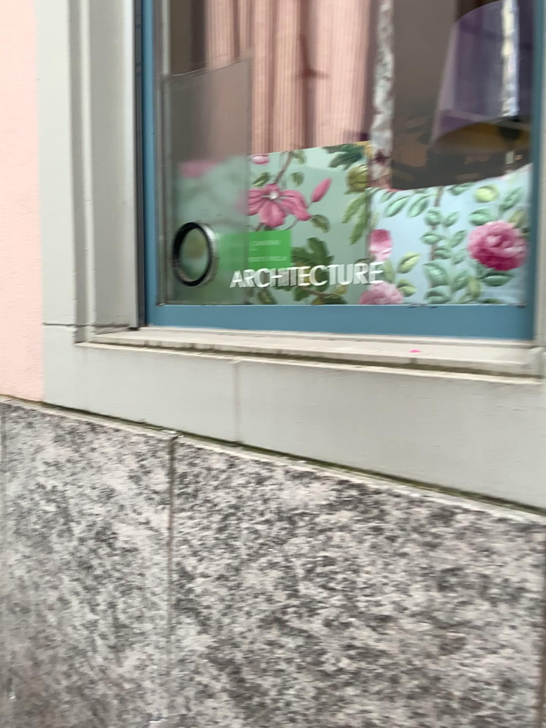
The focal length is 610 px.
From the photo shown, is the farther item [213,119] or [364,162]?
[213,119]

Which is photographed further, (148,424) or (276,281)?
(276,281)

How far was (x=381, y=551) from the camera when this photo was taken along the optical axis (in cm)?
77

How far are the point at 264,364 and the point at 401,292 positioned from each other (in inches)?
10.3

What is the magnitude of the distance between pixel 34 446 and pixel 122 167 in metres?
0.64

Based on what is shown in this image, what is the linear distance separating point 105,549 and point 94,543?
4cm

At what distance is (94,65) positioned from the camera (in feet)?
4.09

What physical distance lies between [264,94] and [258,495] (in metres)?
1.03

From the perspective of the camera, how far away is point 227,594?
3.14 ft

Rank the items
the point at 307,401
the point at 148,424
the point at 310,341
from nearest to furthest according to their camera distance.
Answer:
the point at 307,401 < the point at 310,341 < the point at 148,424

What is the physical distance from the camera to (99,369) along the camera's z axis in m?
1.19

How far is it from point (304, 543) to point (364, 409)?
0.71 feet

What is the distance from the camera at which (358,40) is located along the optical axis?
4.28 ft

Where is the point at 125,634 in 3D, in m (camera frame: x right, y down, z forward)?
(-0.28, 0.52, 1.14)

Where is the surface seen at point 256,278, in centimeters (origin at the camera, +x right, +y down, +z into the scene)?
(-3, -16, 123)

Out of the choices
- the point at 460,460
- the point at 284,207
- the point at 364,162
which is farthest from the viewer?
the point at 284,207

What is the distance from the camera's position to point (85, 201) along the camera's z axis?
4.12ft

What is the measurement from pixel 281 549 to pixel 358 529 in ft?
0.47

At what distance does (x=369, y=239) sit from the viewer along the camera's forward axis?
41.4 inches

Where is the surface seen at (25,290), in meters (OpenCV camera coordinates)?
(-0.55, -0.15, 1.35)

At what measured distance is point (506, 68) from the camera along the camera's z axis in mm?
880

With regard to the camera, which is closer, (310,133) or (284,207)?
(284,207)

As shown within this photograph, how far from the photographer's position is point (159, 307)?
4.35 ft
